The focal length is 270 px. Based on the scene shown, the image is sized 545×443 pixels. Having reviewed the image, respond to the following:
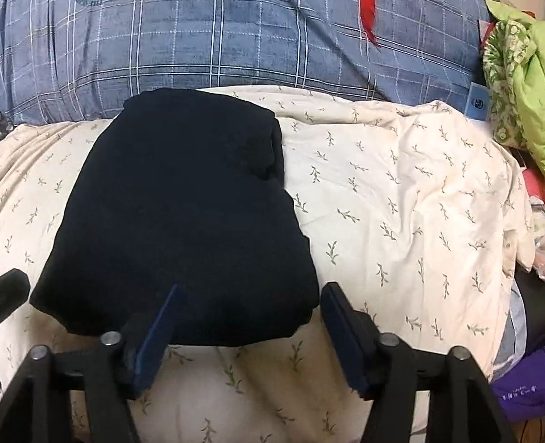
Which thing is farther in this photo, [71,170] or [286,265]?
[71,170]

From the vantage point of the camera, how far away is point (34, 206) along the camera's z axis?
9.35 inches

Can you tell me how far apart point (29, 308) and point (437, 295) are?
1.342ft

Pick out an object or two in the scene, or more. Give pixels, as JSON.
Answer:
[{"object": "purple box", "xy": [542, 369]}]

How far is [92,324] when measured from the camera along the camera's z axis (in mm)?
159

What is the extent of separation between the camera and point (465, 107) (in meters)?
0.479

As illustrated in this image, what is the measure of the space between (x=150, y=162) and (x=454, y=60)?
683 millimetres

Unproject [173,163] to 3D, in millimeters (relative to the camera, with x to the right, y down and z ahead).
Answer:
(-94, -55, 237)

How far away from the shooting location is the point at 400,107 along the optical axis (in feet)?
1.401

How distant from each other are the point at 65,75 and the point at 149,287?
52.0 cm

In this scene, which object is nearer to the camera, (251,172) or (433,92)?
(251,172)

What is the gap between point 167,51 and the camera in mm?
395

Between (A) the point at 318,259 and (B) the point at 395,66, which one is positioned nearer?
(A) the point at 318,259

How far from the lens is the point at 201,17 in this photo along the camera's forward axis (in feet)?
1.232

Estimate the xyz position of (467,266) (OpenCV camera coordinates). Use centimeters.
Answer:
(22.6, 5.3, 24.5)

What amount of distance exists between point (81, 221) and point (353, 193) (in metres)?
0.288

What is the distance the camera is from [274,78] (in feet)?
1.461

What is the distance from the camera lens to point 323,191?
0.998ft
